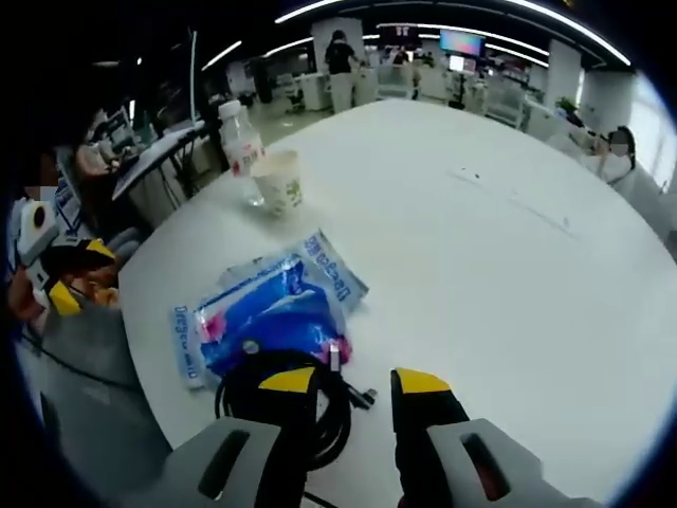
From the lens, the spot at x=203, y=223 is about 34 centimeters away.
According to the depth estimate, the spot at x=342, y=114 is 65 centimeters from the camera.
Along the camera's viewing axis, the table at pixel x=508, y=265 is 22 centimeters out.
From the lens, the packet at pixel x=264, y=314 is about 18 centimeters away.
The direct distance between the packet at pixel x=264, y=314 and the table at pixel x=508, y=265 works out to 27 centimeters.
